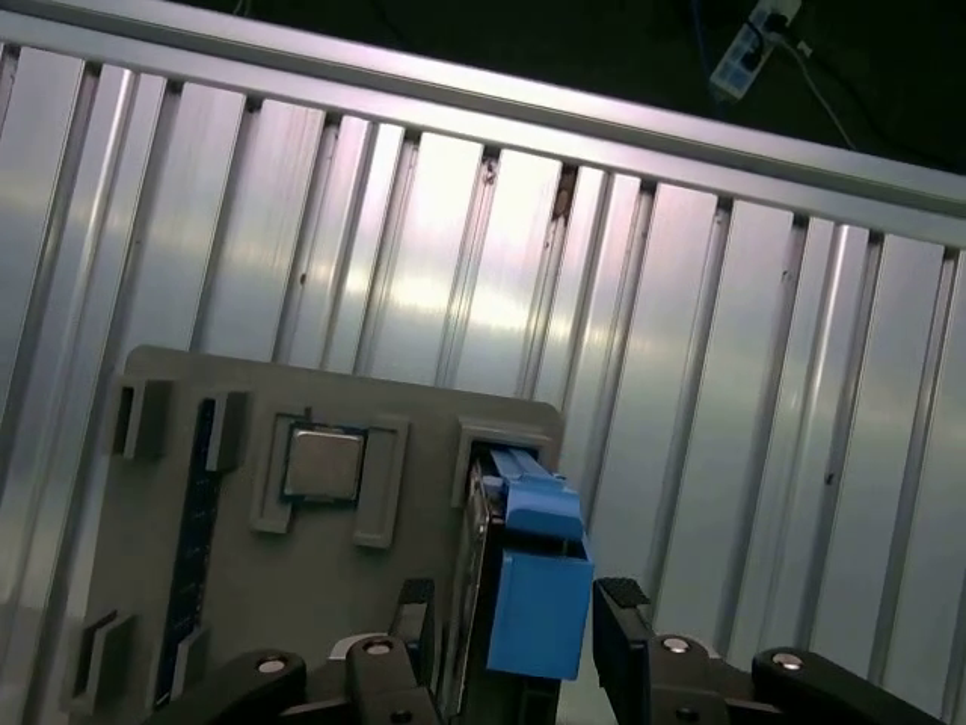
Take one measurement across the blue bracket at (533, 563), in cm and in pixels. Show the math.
Actual span ≈ 2.0 cm
Edge pixels: (501, 564), (590, 563)
Apparent span = √((590 - 501)² + (564 - 563)²) = 89 px
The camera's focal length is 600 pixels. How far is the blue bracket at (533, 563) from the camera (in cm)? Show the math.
Depth = focal length · actual span / apparent span = 600 · 2.0 / 89 = 13.5 cm
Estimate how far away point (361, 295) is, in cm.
29.4
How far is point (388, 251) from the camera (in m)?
0.296
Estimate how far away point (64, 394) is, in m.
0.287
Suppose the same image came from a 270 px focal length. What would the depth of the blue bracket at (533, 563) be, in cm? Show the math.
Depth = focal length · actual span / apparent span = 270 · 2.0 / 89 = 6.1 cm
